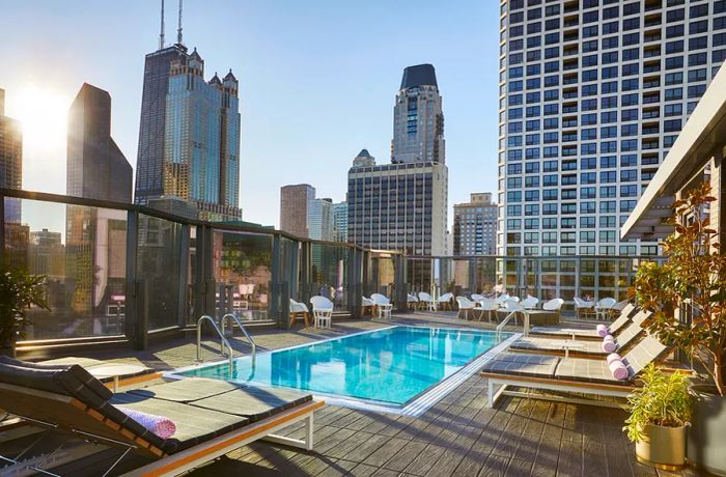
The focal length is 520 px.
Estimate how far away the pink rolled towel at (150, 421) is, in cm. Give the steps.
Edges: (117, 407), (173, 435)
Physical span: about 31.7 cm
Span in the image = sqrt((173 - 117)^2 + (435 - 407)^2) = 63 px
Distance from the camera = focal length * physical span / span in the image = 520 * 31.7 / 63 = 261.7 cm
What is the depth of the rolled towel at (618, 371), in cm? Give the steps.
Edges: (609, 371), (628, 371)
Physical span: about 15.5 cm
Span in the image = 628 - 609 = 19 px
Distance from the camera = focal length * physical span / span in the image = 520 * 15.5 / 19 = 424.2 cm
